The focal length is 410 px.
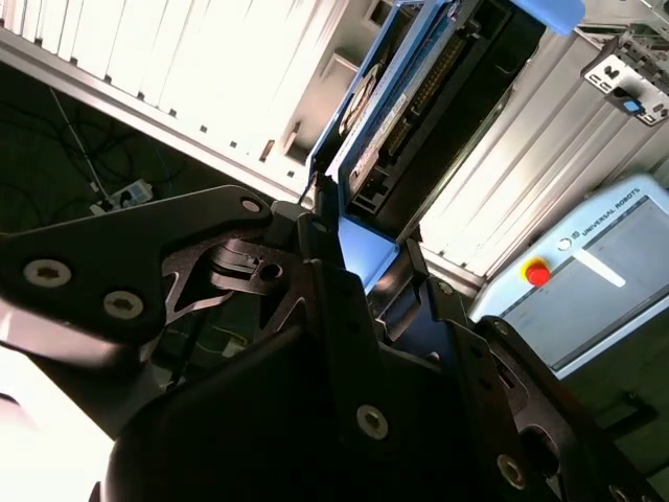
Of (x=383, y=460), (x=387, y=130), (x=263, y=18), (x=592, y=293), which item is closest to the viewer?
(x=383, y=460)

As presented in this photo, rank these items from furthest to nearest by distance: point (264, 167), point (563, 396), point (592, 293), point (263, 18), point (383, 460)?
point (592, 293) > point (264, 167) > point (263, 18) > point (563, 396) > point (383, 460)

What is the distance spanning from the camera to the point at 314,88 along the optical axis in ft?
1.558

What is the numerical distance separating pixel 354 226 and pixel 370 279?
0.021 m

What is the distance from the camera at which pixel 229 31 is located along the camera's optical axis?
1.486ft

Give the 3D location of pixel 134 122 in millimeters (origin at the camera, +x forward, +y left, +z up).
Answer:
(503, 243, 154)

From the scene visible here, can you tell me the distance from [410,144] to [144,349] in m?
0.095

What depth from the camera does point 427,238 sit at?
577 millimetres

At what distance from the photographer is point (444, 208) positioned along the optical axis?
554 mm

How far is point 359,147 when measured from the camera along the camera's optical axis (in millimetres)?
149

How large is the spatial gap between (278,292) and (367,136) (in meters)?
0.066

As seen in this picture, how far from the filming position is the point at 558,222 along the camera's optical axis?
0.561m

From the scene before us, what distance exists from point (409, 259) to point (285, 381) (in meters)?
0.073

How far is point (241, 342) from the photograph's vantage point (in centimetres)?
175.0

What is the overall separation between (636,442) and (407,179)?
2.609 metres

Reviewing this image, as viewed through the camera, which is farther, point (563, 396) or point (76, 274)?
point (563, 396)

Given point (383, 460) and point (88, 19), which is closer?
point (383, 460)

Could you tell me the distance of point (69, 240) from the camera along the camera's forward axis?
2.84 inches

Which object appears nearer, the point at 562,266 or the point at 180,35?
the point at 180,35

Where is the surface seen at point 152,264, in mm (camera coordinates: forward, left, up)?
(77, 34, -3)

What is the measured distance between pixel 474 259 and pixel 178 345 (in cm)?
146.2

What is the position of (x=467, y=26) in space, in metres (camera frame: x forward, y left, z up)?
(0.114, -0.038, 0.062)

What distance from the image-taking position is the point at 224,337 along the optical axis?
1.740 metres
